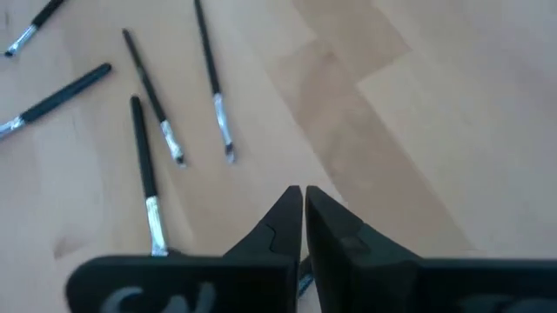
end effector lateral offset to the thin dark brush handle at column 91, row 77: Left: 16.4 cm.
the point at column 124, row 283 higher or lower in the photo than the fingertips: Lower.
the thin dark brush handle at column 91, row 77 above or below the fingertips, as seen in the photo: Above.
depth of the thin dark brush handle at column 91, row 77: 22.9 cm.
